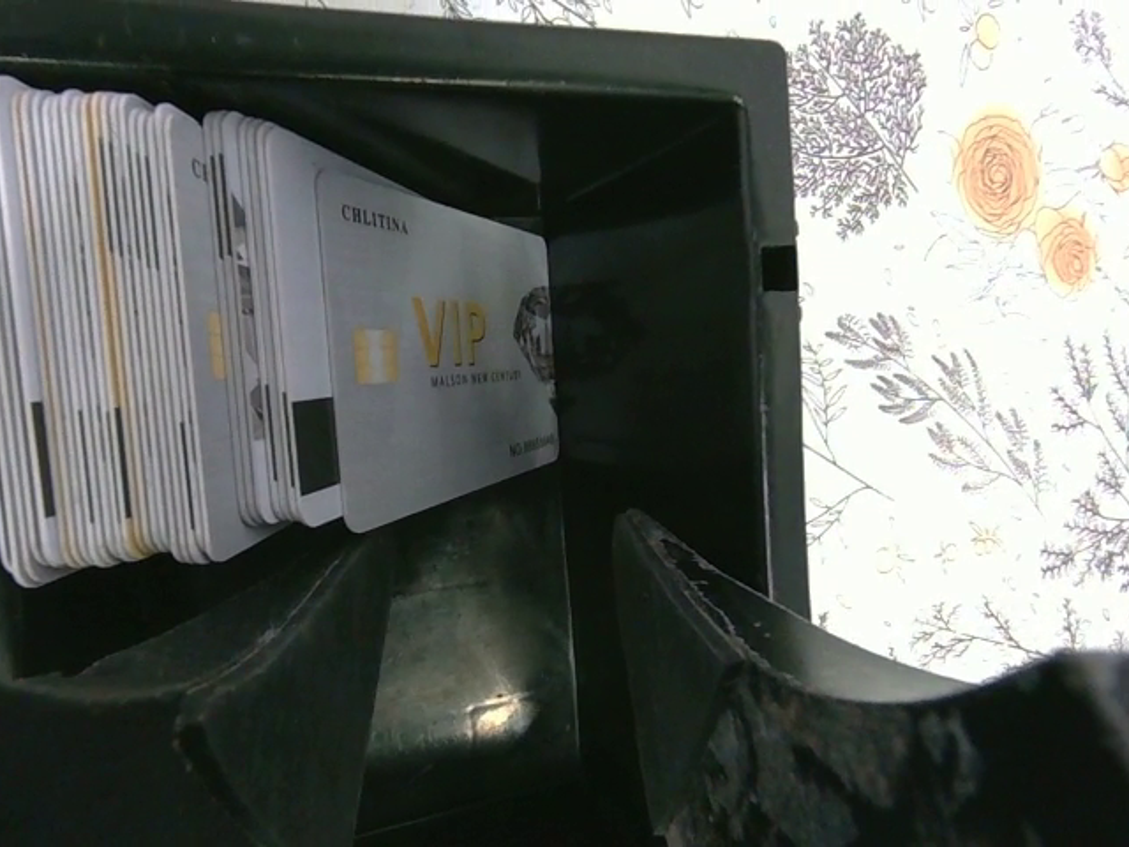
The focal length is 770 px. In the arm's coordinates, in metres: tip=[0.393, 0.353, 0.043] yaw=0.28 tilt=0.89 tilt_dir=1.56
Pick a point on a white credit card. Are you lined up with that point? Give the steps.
White credit card: pixel (434, 274)
Spot straight below the gripper: (457, 506)
Offset right in the image ≈ -0.015 m
Offset up in the image ≈ 0.047 m
Image right, in the arm's axes = (cos(yaw), sin(yaw)) = (cos(0.28), sin(0.28)) = (0.961, 0.276)
Image up, in the arm's axes = (-sin(yaw), cos(yaw)) = (-0.276, 0.961)
Move = offset right × image right + offset up × image up = -0.015 × (0.961, 0.276) + 0.047 × (-0.276, 0.961) = (-0.027, 0.041) m
Target = tip + move = (0.393, 0.353) + (-0.027, 0.041) = (0.366, 0.394) m
Distance to move = √((-0.027)² + 0.041²) = 0.049 m
Lined up (within 0.02 m)? 0.049 ≥ 0.02, so no
